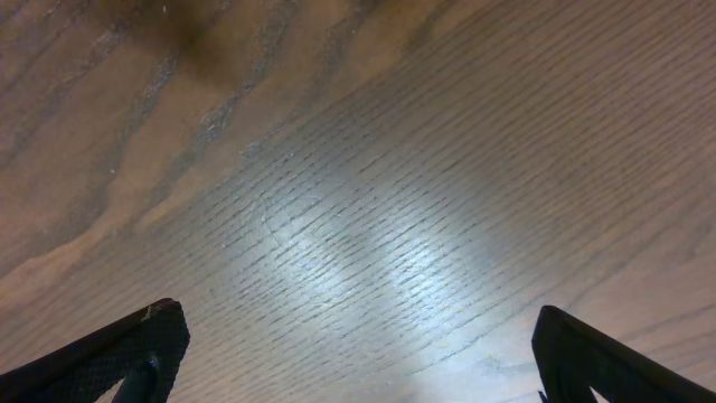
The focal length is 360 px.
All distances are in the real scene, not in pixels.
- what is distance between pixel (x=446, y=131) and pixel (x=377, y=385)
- Around 16.5cm, point to point.
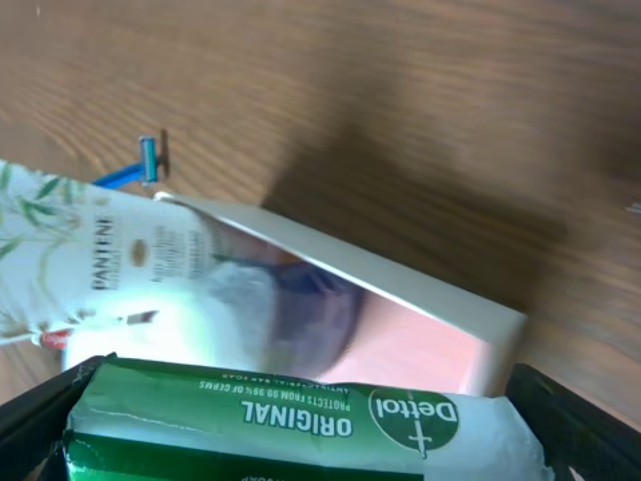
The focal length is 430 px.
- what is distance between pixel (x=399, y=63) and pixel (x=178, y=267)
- Around 18.3cm, point to point.
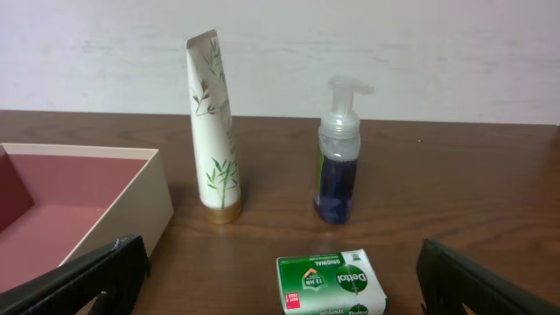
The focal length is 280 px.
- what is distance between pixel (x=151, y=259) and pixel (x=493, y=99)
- Around 67.2cm, point to point.
